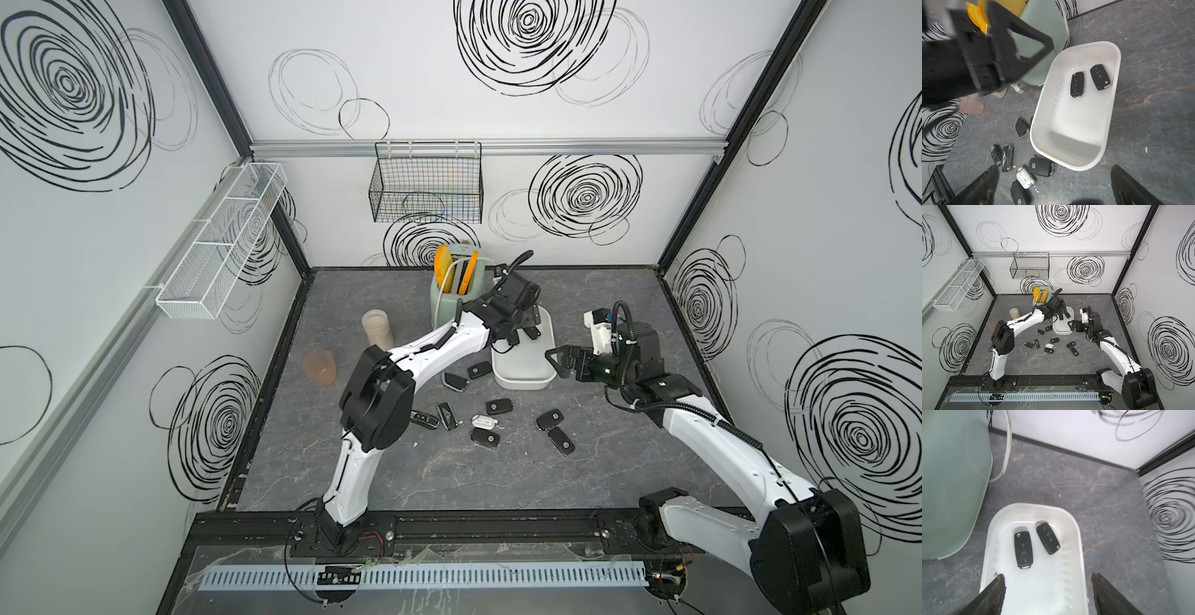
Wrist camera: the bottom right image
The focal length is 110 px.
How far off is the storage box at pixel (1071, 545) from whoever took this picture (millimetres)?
245

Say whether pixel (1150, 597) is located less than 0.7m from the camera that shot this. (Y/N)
Y.

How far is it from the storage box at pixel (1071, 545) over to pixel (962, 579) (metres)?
0.207

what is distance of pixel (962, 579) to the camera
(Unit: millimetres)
180

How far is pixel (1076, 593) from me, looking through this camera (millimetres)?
222

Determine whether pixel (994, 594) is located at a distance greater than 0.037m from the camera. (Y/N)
Y.

